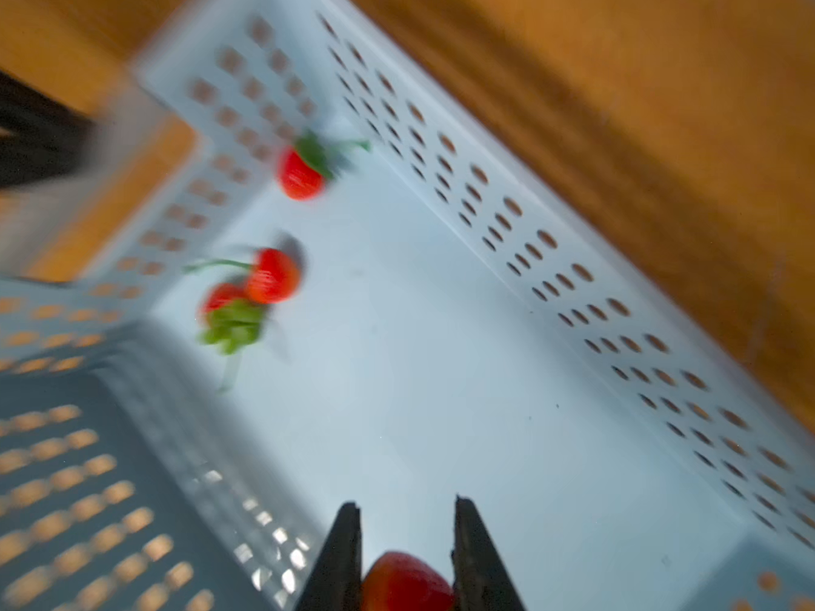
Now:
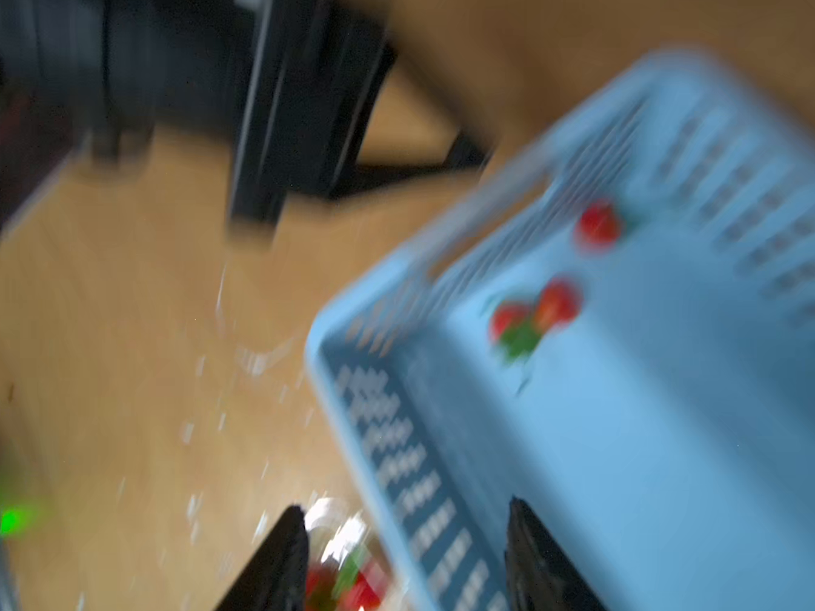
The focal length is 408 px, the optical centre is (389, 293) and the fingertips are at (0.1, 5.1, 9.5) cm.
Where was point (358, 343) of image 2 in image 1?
out of view
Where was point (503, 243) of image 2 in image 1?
[175, 211]
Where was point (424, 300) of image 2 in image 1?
[80, 302]
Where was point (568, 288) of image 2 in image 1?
[281, 255]
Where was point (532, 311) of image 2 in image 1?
[243, 288]
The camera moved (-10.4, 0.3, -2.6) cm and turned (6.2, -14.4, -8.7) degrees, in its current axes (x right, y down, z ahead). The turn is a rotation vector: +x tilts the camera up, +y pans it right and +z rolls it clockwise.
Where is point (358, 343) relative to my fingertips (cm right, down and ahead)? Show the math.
Same point in image 1: out of view, so can't triangulate
Depth by eye ≈ 23.2 cm
Right of the camera ≈ -1.8 cm
Down from the camera ≈ 2.6 cm
From the fingertips = (right, down, depth) - fingertips = (-1.8, 2.6, 23.2) - (0.1, 5.1, 9.5) = (-1.9, -2.5, 13.7) cm
Between the fingers? no
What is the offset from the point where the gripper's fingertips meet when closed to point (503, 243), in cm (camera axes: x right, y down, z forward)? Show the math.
Same point in image 1: (175, 211)
Lens distortion: small
Without the rotation = (175, 211) rotated by (-6.2, 14.4, 8.7) degrees = (305, 240)
Parallax in x = 305 - 503 = -198 px
Pixels from centre = 305 - 389 = -84 px
Depth = (focal length · move right - pixels from centre · move ahead) / parallax = (408 · (-10.4) - (-84) · (-2.6)) / (-198) = (-4243.2 - 218.4) / (-198) = -4461.6 / (-198) = 22.5 cm
Right of the camera ≈ 6.3 cm
Down from the camera ≈ -2.6 cm
From the fingertips = (right, down, depth) - fingertips = (6.3, -2.6, 22.5) - (0.1, 5.1, 9.5) = (6.2, -7.7, 13.0) cm
Between the fingers? no
